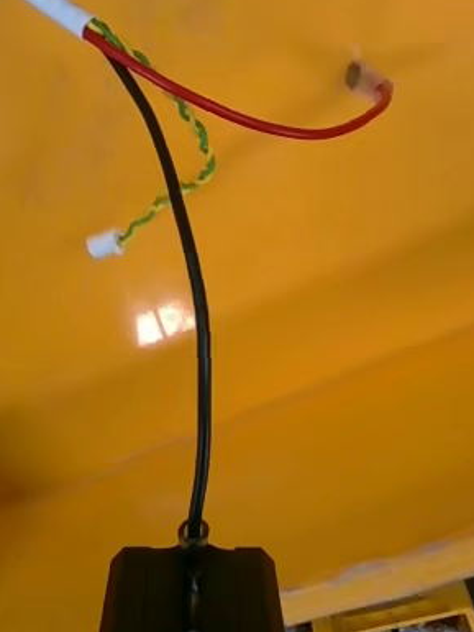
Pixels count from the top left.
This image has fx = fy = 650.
### distance from camera to point (404, 534)? Report lengths in mm.
181 mm.

### distance from camera to point (223, 404)? Report lengths in mm.
229 mm.

### distance from camera to point (54, 345)? Report lengths in mm.
208 mm.

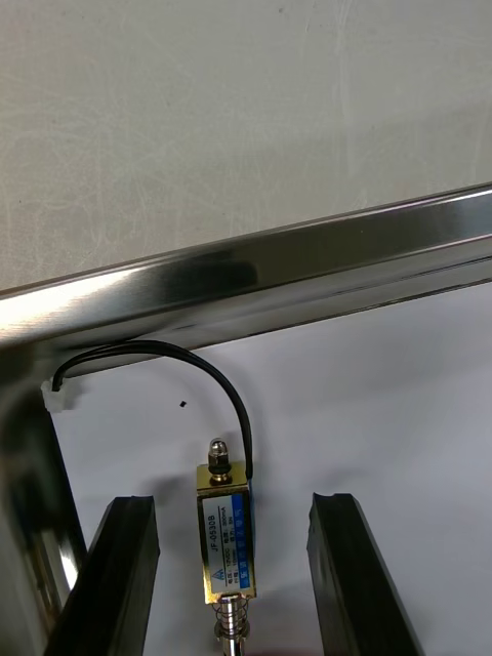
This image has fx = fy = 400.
### distance from camera to point (419, 56)? Report lengths in mm.
115 mm.

### distance from camera to point (292, 193)? Report lengths in mm.
114 mm.

### distance from camera to point (294, 584)? Report lengths in mm.
117 mm.

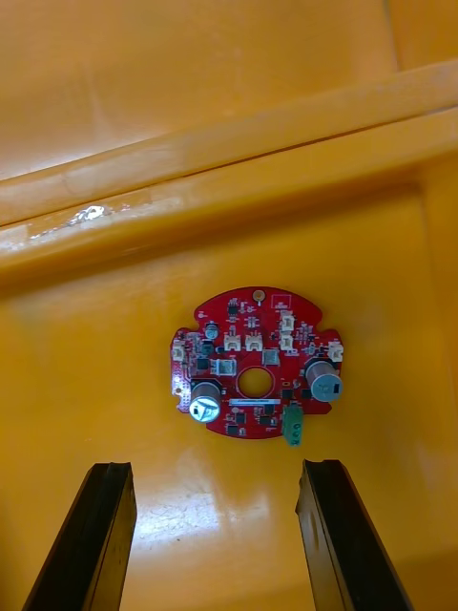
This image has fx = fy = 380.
### distance from camera to the round red circuit board near (256, 365)? Report lengths in mm.
199 mm.

### distance from camera to the yellow bin near (86, 372)? Report lengths in mm.
210 mm.

### distance from camera to point (292, 348)? Report lengths in mm.
194 mm.

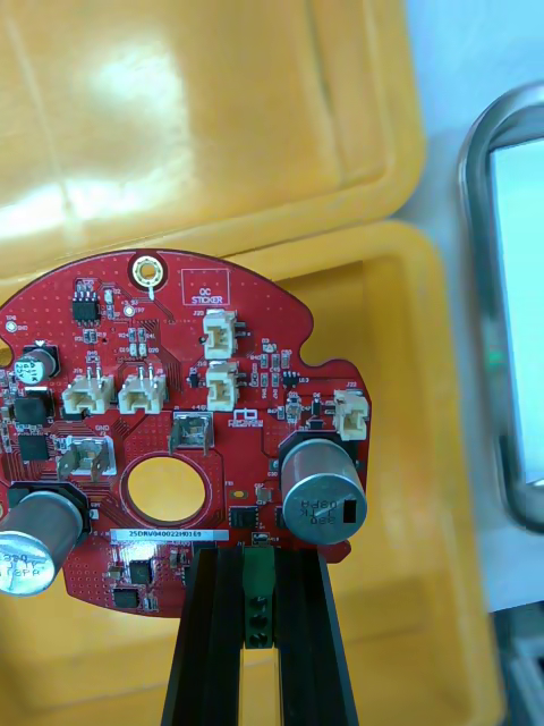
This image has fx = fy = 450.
### distance from camera to point (117, 545)? Report lengths in mm.
110 mm.

### distance from camera to point (384, 364)? Report lengths in mm.
263 mm.

### distance from camera to point (350, 504)? Report lengths in mm.
91 mm.

